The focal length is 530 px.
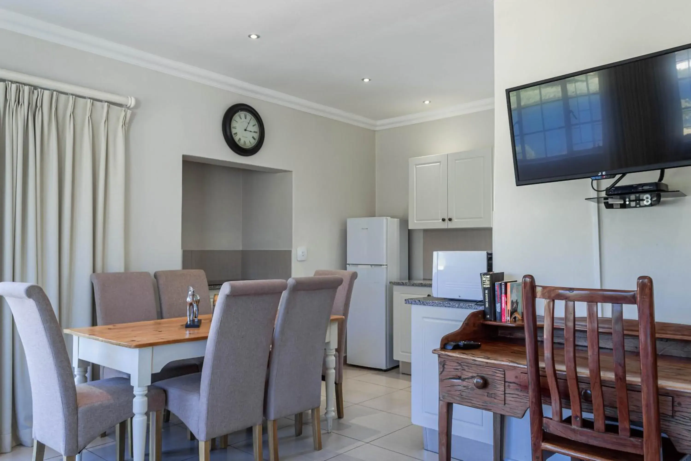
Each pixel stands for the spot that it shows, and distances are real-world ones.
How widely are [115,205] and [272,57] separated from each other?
1.55 meters

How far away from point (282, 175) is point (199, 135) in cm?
104

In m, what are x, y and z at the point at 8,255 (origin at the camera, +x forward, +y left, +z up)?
(3.10, 1.98, -0.15)

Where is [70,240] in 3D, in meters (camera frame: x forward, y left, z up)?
(3.43, 1.78, -0.06)

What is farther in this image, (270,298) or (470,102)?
(470,102)

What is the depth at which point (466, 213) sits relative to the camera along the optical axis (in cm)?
482

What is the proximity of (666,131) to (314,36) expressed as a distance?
2246 millimetres

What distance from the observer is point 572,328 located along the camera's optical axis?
1759mm

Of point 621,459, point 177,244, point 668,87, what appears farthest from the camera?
point 177,244

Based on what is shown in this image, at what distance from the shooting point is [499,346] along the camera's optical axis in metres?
2.49

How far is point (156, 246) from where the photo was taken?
3.94 metres

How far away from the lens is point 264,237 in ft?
17.2

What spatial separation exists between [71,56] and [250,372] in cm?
248

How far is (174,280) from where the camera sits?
12.5 ft

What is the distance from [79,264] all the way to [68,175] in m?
0.57

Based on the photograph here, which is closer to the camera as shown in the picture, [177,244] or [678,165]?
[678,165]

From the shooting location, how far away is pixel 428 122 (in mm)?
5441

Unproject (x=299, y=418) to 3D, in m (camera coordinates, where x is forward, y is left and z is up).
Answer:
(3.26, 0.28, -1.16)

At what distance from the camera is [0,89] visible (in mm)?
3119

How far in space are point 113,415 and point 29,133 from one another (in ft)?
6.10

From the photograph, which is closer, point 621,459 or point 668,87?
point 621,459

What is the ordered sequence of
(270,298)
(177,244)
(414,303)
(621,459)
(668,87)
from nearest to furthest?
(621,459) → (668,87) → (270,298) → (414,303) → (177,244)

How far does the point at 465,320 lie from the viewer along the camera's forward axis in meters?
2.60
